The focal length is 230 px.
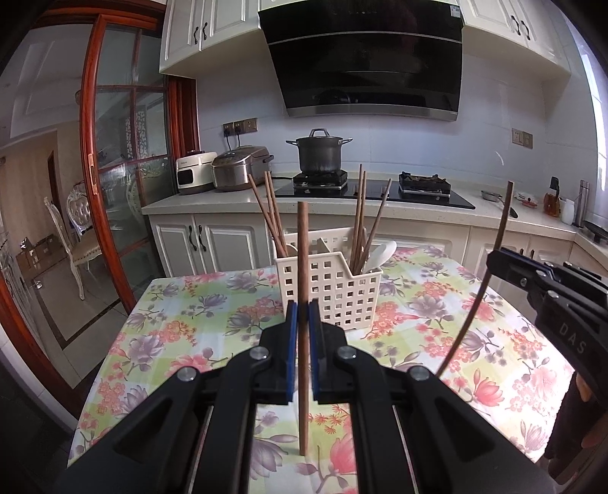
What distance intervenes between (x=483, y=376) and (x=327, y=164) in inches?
36.11

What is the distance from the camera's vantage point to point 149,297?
1.510ft

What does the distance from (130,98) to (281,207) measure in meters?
1.253

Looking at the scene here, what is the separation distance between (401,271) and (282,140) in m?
1.101

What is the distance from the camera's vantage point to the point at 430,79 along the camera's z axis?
75.3cm

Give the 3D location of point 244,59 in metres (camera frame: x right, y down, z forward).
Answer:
(-0.356, -1.171, 1.049)

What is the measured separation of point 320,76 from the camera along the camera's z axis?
906 mm

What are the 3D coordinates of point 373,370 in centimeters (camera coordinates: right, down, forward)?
(2.2, 3.8, 6.5)

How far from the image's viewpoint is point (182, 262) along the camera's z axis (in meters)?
1.148

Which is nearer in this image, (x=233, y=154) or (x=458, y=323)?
(x=458, y=323)

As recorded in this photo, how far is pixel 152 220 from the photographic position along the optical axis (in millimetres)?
1099

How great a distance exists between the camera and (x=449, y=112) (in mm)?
851

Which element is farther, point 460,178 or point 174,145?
point 174,145

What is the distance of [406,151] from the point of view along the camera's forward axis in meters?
1.107

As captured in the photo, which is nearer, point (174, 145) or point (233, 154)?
point (233, 154)

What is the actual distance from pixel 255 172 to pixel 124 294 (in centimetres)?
104.1

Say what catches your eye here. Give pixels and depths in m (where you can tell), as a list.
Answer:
- dark pot [318,152]: 0.918 m
- brown chopstick [303,247]: 0.145 m
- white spoon [382,251]: 0.332 m
- floral tablecloth [198,327]: 0.380 m
- kitchen counter [228,200]: 0.931 m
- chair [87,247]

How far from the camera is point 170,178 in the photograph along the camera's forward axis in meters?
1.439
